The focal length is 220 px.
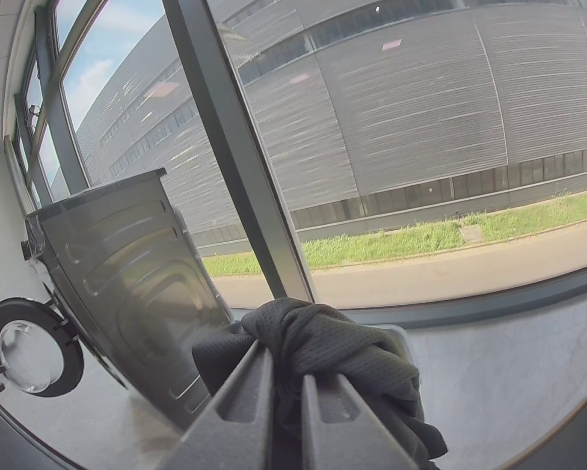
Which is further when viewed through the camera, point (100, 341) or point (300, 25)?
point (300, 25)

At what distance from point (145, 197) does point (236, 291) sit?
0.76 meters

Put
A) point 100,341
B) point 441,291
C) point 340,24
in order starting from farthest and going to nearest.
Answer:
1. point 441,291
2. point 340,24
3. point 100,341

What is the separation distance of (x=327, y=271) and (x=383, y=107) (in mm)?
634

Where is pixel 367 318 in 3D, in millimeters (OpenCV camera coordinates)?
(306, 346, 879)

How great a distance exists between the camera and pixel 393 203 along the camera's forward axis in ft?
2.28

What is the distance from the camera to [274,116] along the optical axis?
2.238 feet

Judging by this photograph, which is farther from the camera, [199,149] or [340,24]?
[199,149]

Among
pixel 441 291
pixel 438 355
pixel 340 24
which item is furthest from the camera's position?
pixel 441 291

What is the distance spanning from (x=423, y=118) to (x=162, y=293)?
0.90 metres

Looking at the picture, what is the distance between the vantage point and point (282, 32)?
0.53 m

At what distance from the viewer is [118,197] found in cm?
47.3

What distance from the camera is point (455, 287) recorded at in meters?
0.75

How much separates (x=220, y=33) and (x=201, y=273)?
848mm

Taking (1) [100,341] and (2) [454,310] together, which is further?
(2) [454,310]

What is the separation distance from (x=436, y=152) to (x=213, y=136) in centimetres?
68.0

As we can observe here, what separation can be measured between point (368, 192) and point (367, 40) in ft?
1.54

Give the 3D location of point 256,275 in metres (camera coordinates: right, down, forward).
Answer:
(-0.178, 0.197, 1.056)

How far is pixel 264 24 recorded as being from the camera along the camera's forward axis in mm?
526

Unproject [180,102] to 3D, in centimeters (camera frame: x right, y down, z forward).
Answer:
(-46.1, -54.2, 75.4)

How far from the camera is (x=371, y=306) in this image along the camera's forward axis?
0.92m

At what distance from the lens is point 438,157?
0.58 m

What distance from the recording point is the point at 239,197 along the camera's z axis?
0.69 meters
